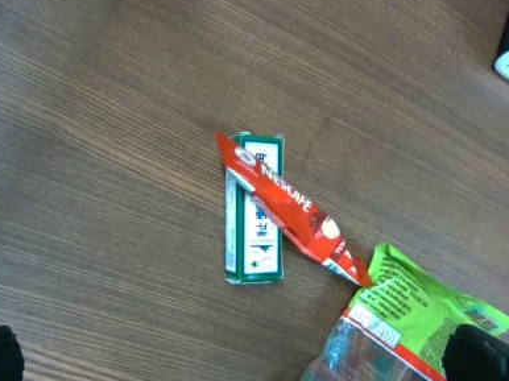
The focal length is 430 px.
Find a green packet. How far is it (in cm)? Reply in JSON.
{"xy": [402, 315], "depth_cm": 31.4}
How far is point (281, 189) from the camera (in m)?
0.275
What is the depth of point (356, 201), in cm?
33.2
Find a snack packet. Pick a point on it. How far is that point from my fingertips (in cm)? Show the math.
Where the fingertips would meet: at (232, 349), depth ≈ 9.5 cm
Snack packet: at (303, 222), depth ≈ 28.3 cm
Forward = object depth - fingertip depth = 28.3 - 9.5 = 18.8 cm
Right of the fingertips ≈ 4.5 cm
Down from the fingertips ≈ -1.8 cm
Distance = √(forward² + right² + down²) = √(18.8² + 4.5² + (-1.8)²) = 19.4 cm
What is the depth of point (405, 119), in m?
0.351
